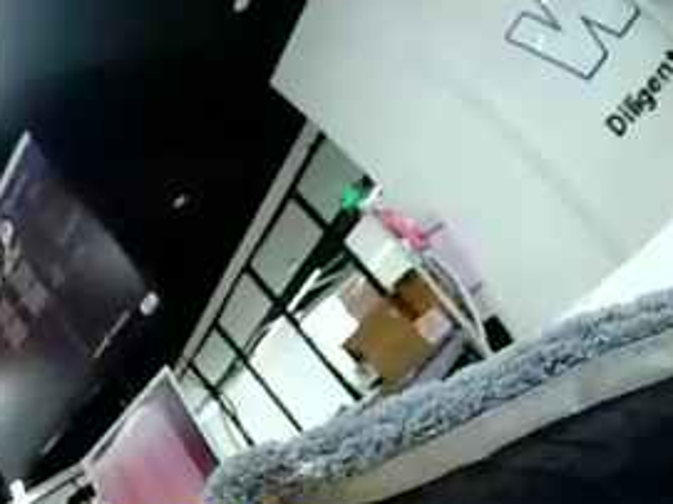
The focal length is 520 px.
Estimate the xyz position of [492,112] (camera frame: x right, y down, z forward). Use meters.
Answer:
(0.788, -0.674, 2.471)

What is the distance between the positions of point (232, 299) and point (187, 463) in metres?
4.362

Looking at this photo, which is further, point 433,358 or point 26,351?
point 433,358

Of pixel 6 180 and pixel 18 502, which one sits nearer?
pixel 6 180

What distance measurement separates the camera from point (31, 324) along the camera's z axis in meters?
0.708

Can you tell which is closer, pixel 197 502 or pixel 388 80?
pixel 197 502

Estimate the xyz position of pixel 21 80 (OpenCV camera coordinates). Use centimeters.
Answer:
(-129.6, -76.6, 188.1)

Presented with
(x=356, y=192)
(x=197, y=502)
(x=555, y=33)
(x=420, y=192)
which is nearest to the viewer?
(x=197, y=502)

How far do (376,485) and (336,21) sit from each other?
2.895 meters

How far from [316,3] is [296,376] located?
325.0 cm

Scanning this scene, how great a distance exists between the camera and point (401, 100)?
2647 millimetres

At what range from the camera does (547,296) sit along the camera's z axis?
2.479 metres

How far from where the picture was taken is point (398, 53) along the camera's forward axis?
258.9 centimetres

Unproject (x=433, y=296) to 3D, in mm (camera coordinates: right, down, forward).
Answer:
(567, 251, 3037)

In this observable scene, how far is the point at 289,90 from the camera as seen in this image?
9.840 ft

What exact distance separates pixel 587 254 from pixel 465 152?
0.764 m

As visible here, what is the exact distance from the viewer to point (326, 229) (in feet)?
13.335

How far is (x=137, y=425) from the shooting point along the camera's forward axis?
0.742 meters

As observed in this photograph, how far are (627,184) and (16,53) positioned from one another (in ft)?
9.048

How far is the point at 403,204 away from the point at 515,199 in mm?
612

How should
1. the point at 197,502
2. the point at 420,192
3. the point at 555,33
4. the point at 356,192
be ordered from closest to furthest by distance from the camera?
the point at 197,502, the point at 555,33, the point at 420,192, the point at 356,192

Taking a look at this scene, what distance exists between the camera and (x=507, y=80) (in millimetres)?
2435

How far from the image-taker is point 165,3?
212.3 centimetres
